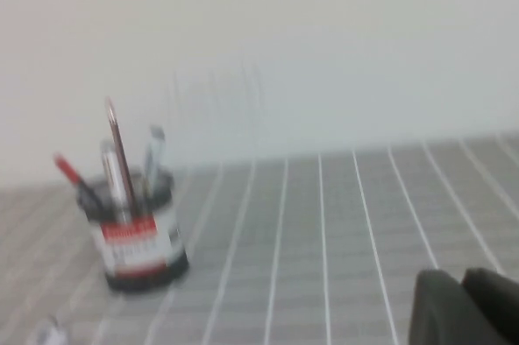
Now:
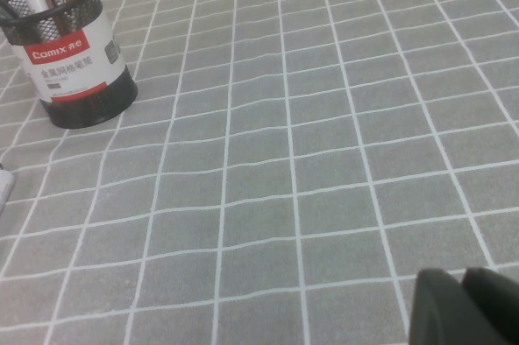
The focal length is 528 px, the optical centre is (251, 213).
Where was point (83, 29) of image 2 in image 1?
[153, 212]
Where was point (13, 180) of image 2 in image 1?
[65, 343]
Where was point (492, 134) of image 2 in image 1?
out of view
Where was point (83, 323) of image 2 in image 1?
out of view
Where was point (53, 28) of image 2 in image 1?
[127, 211]
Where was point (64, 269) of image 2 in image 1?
out of view
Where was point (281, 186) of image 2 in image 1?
out of view
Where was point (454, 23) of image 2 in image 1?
[482, 231]
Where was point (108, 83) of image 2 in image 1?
[165, 259]
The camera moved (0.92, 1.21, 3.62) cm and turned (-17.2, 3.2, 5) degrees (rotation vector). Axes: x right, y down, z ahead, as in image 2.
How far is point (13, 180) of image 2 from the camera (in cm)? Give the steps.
Same point in image 1: (65, 343)
Lens distortion: small
Without the rotation = (65, 343) rotated by (17.2, -3.2, -5) degrees = (43, 200)
Disparity in x = 43 - 13 = 30 px
Pixels from centre = 43 - 251 = -208 px
Depth = (focal length × move right - pixels from centre × move ahead) / disparity = (528 × 0.92 - (-208) × 3.62) / 30 = (485.76 - (-752.96)) / 30 = 1238.72 / 30 = 41.3 cm
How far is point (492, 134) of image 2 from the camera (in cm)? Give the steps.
Same point in image 1: out of view, so can't triangulate
Depth ≈ 33.9 cm
